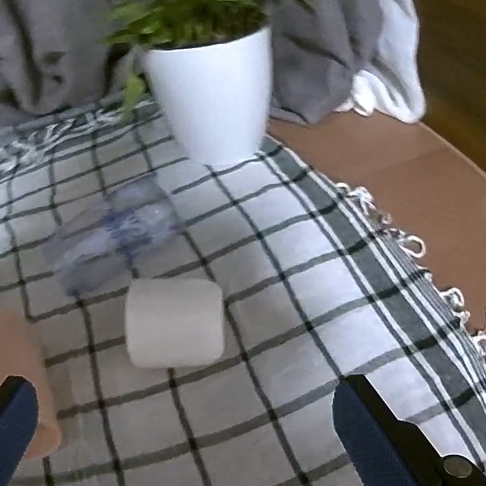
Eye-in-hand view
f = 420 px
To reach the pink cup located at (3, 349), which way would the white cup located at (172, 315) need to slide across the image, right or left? left
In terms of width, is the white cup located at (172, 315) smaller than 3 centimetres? nope
